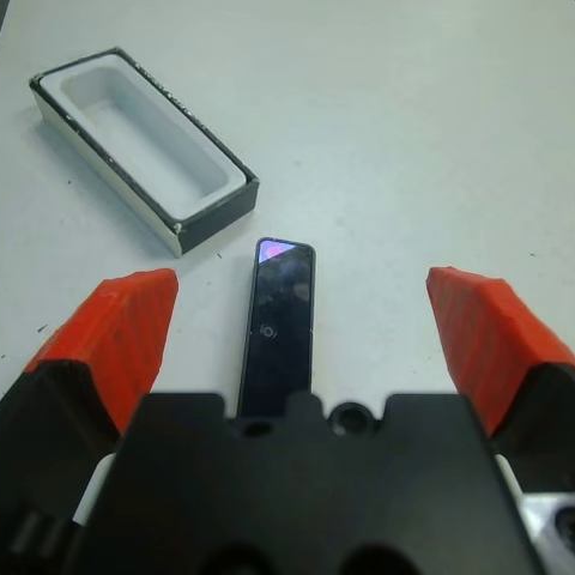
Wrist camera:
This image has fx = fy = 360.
Q: Give your best guess for how wide the box is.
[1] 0.05m [2] 0.03m
A: 1
Q: what length is the box
[1] 0.19m [2] 0.11m
A: 2
Q: Please report the distance between the lens and the box.
[1] 0.26m [2] 0.15m [3] 0.45m
A: 2
